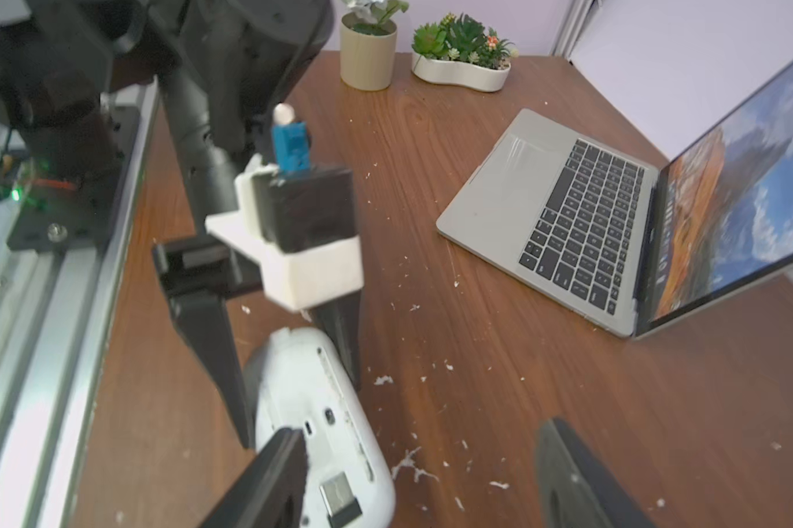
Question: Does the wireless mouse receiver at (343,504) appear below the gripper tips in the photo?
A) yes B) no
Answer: A) yes

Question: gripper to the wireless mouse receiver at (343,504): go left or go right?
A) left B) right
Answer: A) left

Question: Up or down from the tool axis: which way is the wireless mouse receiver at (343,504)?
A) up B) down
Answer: B) down

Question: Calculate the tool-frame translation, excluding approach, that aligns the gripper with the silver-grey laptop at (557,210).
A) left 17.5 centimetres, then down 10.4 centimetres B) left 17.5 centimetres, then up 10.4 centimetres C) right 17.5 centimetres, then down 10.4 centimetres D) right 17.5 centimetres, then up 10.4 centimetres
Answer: C) right 17.5 centimetres, then down 10.4 centimetres

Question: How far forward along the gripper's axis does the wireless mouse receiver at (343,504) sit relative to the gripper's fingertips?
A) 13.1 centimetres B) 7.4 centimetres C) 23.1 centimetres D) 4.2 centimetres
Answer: D) 4.2 centimetres

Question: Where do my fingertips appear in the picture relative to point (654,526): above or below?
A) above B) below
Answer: A) above

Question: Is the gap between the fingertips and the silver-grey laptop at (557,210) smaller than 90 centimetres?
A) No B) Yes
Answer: B) Yes

